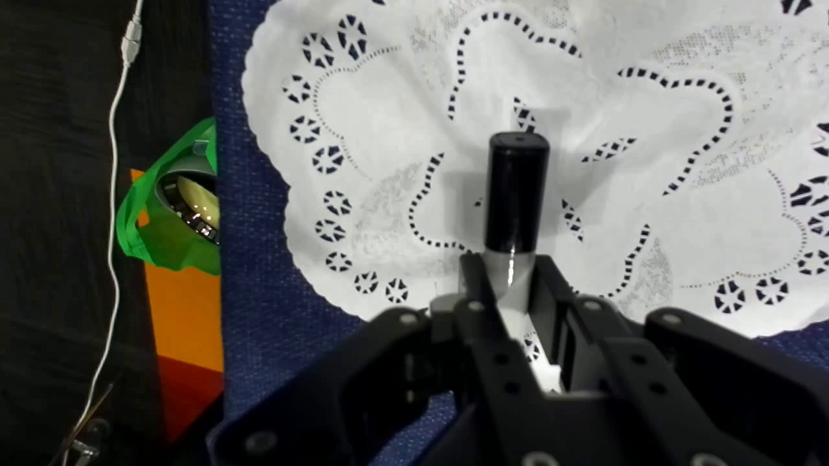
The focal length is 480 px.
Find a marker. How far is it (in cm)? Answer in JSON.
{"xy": [519, 149], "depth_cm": 14.7}
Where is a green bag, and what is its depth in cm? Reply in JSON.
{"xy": [165, 243], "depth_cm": 84.5}
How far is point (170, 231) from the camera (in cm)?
86.4
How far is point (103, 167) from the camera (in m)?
1.10
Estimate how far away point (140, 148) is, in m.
1.06
